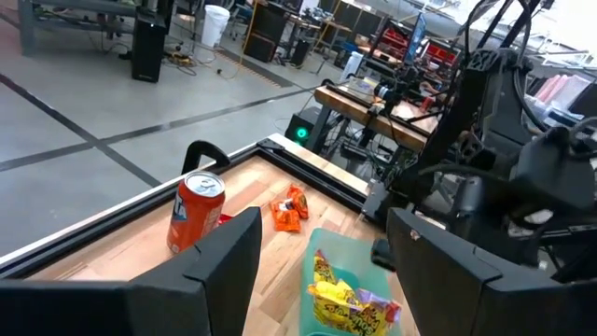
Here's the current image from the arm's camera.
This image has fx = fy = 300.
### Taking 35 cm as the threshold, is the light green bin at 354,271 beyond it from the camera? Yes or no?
Yes

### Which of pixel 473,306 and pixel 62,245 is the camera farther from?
pixel 62,245

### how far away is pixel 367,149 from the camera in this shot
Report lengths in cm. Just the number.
294.4

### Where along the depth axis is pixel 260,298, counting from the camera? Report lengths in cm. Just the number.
44.2

